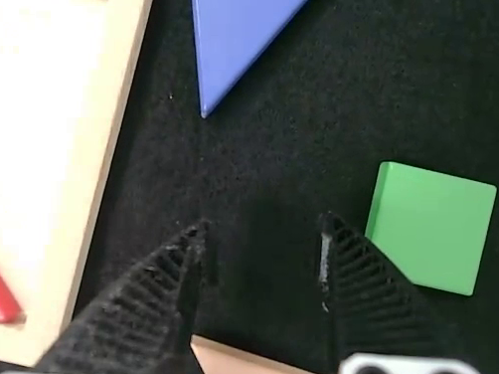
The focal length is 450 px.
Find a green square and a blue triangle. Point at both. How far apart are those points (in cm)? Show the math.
Green square: pixel (430, 227), depth ≈ 14.0 cm
Blue triangle: pixel (243, 7), depth ≈ 13.6 cm
Gap across the image ≈ 8.8 cm
Depth gap = 14.0 - 13.6 = 0.4 cm
Distance = √(gap across the image² + depth gap²) = √(8.8² + 0.4²) = 8.8 cm
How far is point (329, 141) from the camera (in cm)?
14.6
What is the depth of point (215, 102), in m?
0.138
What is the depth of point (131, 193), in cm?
14.4
